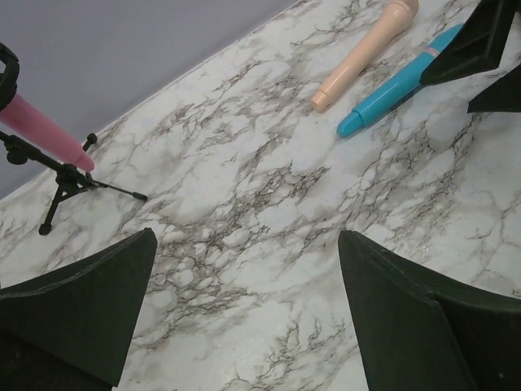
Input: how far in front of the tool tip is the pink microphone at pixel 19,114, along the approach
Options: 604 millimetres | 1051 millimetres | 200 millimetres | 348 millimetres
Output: 200 millimetres
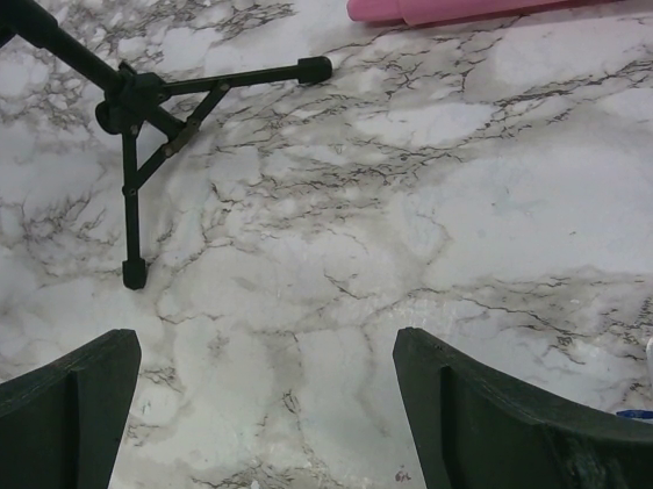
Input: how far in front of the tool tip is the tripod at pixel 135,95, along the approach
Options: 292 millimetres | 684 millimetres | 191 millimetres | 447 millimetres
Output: 191 millimetres
